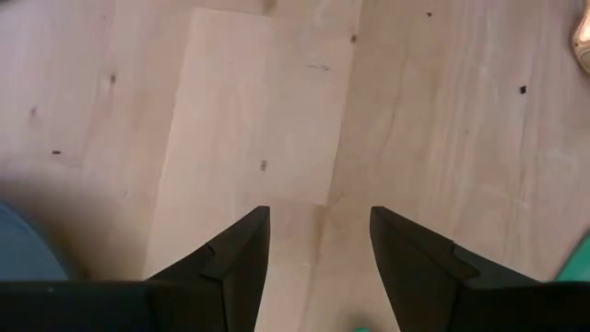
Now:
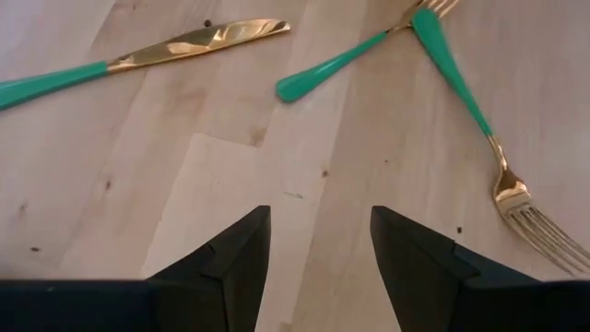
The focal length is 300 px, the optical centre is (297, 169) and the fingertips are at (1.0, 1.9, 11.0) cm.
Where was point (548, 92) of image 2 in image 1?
out of view
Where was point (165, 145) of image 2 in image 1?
[165, 26]
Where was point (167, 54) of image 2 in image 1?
out of view
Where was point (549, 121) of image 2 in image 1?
out of view
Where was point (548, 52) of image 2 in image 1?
out of view
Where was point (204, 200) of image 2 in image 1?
[217, 85]
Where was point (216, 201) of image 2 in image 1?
[230, 84]
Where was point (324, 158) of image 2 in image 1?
[352, 19]
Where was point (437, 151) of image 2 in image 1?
out of view
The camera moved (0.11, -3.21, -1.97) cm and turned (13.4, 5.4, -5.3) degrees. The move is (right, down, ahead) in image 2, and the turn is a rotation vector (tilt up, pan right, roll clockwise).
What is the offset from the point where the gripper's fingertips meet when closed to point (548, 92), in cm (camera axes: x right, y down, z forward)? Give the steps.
Match in image 1: out of view, so can't triangulate
Estimated depth: about 22.3 cm
Right of the camera: about 19.0 cm
Down from the camera: about -5.8 cm
From the fingertips = (right, down, depth) - fingertips = (19.0, -5.8, 22.3) - (1.0, 1.9, 11.0) = (18.0, -7.7, 11.3) cm
If I closed now, would that point be between the fingertips? no
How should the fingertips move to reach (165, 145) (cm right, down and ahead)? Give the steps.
Match in image 1: (165, 26)
Lens distortion: small
With the camera's turn undone = (165, 26) rotated by (-13.4, -5.4, 5.3) degrees = (153, 89)
Parallax in y = 89 - 145 = -56 px
Pixels from centre = 89 - 169 = -80 px
Depth = (focal length * move down - pixels from centre * move ahead) / parallax = (300 * (-3.21) - (-80) * (-1.97)) / (-56) = (-963 - 157.6) / (-56) = -1120.6 / (-56) = 20.0 cm
Right of the camera = (x - centre x) * depth / focal length = (165 - 297) * 20.0 / 300 = -8.8 cm
Down from the camera = (y - centre y) * depth / focal length = (145 - 169) * 20.0 / 300 = -1.6 cm
From the fingertips = (right, down, depth) - fingertips = (-8.8, -1.6, 20.0) - (1.0, 1.9, 11.0) = (-9.8, -3.5, 9.0) cm
If I closed now, would that point be between the fingertips? no
